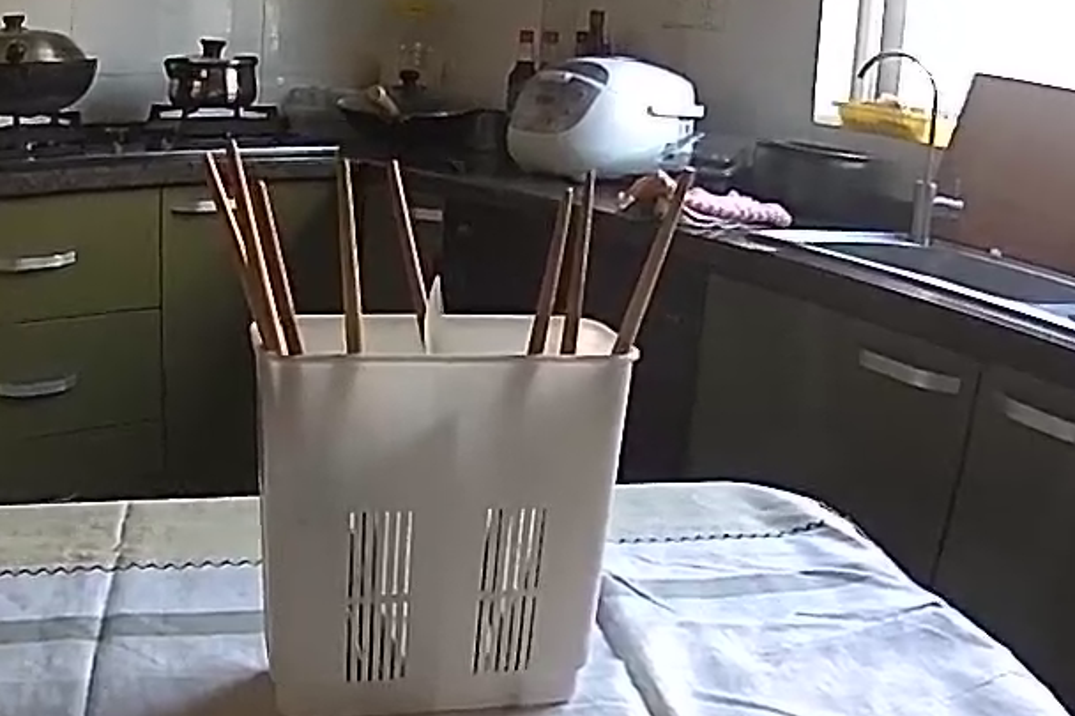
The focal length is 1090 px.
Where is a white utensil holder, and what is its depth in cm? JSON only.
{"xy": [430, 495], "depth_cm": 41.3}
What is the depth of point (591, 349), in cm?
43.7
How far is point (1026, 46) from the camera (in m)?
1.470
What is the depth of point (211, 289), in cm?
190.1
